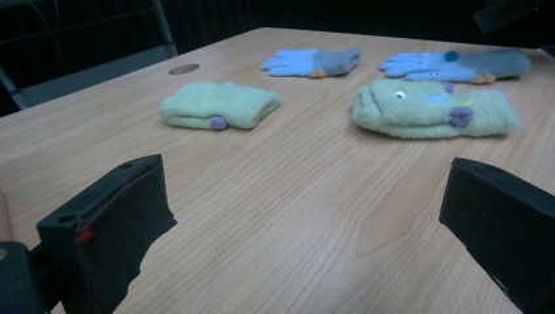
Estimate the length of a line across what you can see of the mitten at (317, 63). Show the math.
Real size: about 12.7 cm
Edge pixels: (263, 64), (357, 63)
Size in the image = sqrt((357 - 263)^2 + (64 - 63)^2) = 94 px
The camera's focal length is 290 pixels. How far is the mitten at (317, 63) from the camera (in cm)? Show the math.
Depth = focal length * real size / size in the image = 290 * 12.7 / 94 = 39.2 cm
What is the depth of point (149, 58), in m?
1.637
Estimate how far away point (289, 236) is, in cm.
16.0
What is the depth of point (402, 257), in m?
0.141
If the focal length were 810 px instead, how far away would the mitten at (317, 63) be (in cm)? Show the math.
Depth = focal length * real size / size in the image = 810 * 12.7 / 94 = 109.4 cm
